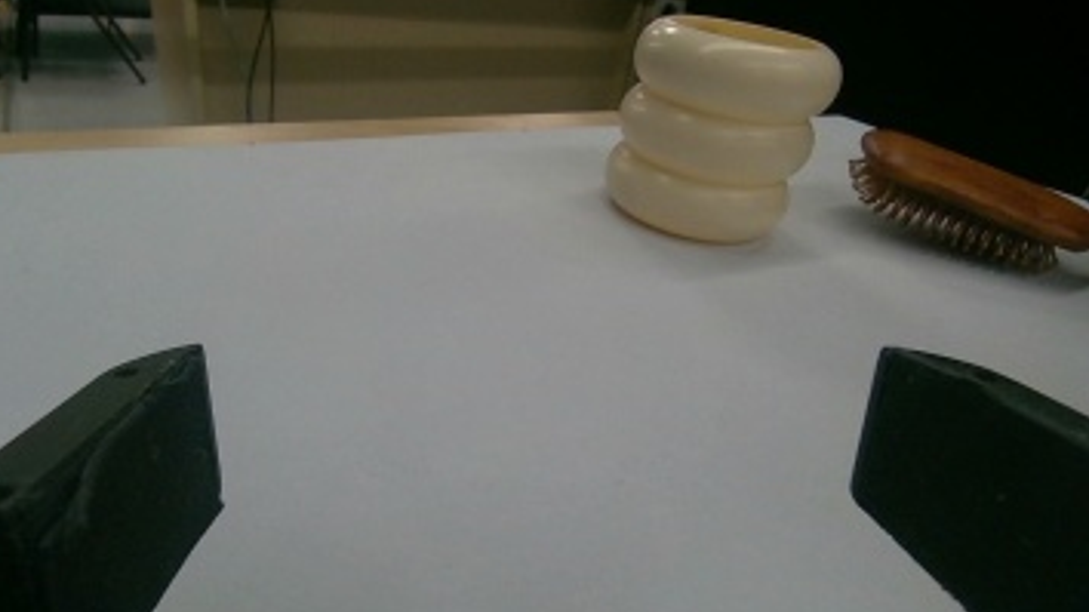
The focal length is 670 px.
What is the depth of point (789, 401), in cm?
25.4
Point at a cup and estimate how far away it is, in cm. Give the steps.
Pixel: (724, 127)
Endpoints: (623, 107), (811, 154)
Apparent span = sqrt((811 - 623)**2 + (154 - 107)**2) = 194 px
Physical span ~ 9.9 cm
Distance from the camera = focal length * physical span / apparent span = 670 * 9.9 / 194 = 34.2 cm
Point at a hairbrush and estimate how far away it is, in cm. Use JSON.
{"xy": [973, 201], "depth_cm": 36.8}
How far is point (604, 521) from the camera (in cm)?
19.3
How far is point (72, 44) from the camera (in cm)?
321.9
